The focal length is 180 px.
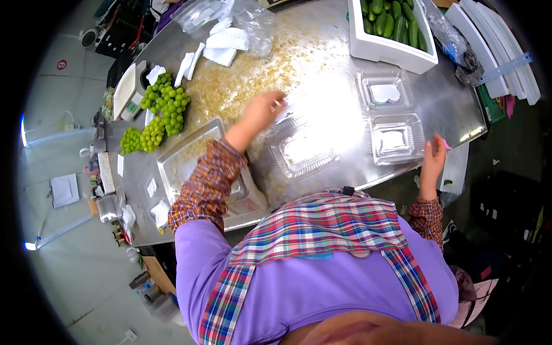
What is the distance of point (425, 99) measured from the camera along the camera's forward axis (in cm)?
39.8

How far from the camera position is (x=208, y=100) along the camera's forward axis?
0.57 m

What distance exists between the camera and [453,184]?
76.4 centimetres

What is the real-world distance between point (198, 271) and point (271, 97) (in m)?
0.35

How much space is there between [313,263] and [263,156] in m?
0.41

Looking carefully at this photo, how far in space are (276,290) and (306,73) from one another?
556mm

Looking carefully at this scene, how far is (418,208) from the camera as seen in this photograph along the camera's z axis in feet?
1.12

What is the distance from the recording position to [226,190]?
0.36 meters

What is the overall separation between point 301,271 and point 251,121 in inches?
11.28

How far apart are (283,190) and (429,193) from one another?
425 millimetres

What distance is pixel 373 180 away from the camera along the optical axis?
49.4cm

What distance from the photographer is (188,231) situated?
249 millimetres

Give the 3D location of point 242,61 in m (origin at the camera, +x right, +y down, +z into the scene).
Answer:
(-0.155, -0.403, 0.519)

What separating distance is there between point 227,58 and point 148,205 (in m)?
0.83

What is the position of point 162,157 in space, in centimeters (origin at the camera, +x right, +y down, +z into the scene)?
(-44.5, -6.3, 52.1)

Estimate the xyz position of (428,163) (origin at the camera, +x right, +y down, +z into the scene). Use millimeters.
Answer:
(340, -27, 317)

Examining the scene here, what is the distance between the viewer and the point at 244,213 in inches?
22.54

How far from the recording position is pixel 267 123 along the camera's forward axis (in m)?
0.37
